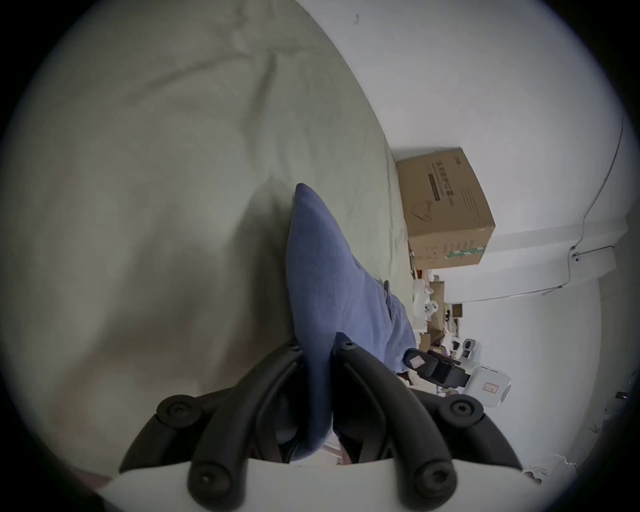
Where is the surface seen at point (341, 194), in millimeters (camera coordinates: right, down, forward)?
(26, -78, 229)

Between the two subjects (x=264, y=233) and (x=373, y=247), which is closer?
(x=264, y=233)

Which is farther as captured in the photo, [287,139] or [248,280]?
[287,139]

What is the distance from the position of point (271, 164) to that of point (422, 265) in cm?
129.2

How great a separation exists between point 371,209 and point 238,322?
31.5cm

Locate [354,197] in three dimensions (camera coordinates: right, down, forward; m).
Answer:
(0.052, -0.088, 0.272)

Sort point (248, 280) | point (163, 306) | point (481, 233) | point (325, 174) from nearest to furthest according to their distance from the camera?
1. point (163, 306)
2. point (248, 280)
3. point (325, 174)
4. point (481, 233)

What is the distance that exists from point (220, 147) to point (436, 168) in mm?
1255

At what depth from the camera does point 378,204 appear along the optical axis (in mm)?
405

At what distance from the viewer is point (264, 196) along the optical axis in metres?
0.12

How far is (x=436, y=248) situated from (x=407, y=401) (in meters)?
1.11

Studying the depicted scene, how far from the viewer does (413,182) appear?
1.01 metres

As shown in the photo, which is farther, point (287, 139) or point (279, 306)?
point (287, 139)

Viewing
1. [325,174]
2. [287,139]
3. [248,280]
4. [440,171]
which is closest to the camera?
[248,280]

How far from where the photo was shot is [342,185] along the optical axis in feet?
0.78

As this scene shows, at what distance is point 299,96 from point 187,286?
22.6 centimetres

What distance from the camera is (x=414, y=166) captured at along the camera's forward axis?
104.6 centimetres

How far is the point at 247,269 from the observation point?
0.348 ft

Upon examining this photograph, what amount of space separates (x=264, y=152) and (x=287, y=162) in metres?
0.03

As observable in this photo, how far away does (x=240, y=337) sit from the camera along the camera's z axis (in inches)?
3.77

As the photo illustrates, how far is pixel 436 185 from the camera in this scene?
91.8 cm

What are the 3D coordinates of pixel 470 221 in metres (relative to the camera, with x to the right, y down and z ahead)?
(0.751, -0.176, 0.747)

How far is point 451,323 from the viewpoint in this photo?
7.691ft
